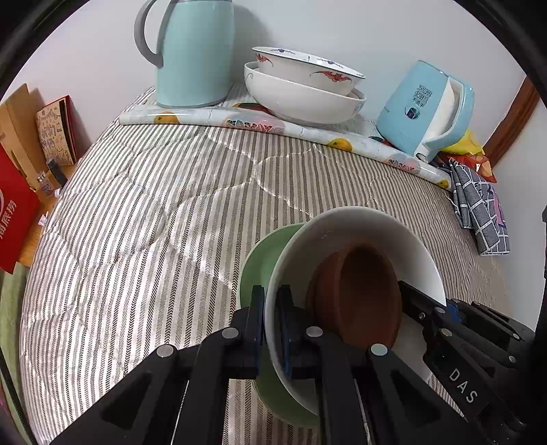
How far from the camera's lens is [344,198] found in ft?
0.75

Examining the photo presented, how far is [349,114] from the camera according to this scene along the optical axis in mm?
243

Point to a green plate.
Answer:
(260, 260)

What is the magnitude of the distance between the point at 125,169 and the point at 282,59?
0.755 feet

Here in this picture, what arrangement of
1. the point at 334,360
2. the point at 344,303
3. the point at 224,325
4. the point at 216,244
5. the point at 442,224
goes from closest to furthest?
the point at 334,360 < the point at 344,303 < the point at 224,325 < the point at 216,244 < the point at 442,224

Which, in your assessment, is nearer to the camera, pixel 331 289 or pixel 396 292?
pixel 331 289

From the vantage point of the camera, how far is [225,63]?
233 mm

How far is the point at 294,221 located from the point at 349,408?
171 mm

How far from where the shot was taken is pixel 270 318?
0.09 m

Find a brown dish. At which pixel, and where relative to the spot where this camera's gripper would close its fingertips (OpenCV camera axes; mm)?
(362, 294), offset (58, 0, -12)

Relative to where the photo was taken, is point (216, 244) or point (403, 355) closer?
point (403, 355)

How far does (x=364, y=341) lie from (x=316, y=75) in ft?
0.91

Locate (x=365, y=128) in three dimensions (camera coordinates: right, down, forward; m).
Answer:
(0.191, -0.219, 0.346)

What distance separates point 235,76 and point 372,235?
1.317 feet

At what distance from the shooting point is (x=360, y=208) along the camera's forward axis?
115 millimetres

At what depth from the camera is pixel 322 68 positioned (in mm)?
184

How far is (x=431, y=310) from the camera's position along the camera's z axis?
0.09 m

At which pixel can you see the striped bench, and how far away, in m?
(137, 223), 0.168 m

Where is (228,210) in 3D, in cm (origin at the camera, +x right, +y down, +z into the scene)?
(-3.8, -2.6, 19.2)

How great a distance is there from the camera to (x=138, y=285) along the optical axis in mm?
143
